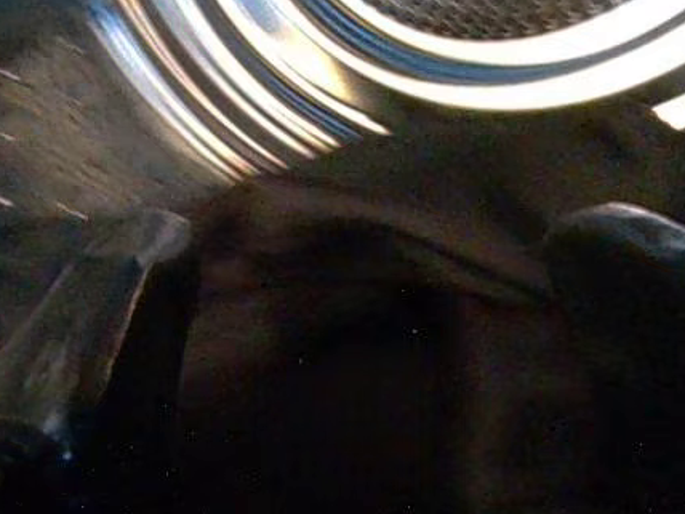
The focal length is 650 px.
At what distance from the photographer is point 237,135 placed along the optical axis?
1.493 ft

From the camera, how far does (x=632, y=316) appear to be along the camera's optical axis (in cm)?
8.6

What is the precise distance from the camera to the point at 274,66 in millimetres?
454

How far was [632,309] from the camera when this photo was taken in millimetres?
85

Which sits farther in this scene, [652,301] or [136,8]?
[136,8]

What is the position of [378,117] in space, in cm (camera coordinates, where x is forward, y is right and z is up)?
(46.7, 2.5, 10.0)

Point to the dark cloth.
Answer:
[336,248]

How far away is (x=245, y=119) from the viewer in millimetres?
455

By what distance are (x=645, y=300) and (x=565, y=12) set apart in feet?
1.26

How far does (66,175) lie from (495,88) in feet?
0.92

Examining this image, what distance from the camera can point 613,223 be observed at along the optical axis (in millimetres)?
75

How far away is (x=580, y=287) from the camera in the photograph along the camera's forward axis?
94mm

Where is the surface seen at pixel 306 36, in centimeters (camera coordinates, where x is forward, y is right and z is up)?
(45.5, -2.6, 15.6)

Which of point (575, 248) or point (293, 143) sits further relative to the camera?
point (293, 143)

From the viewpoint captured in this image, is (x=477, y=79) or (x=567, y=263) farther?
(x=477, y=79)

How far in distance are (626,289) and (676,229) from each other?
1.3 cm

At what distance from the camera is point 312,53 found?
0.46 metres

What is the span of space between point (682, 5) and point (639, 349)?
0.40 meters
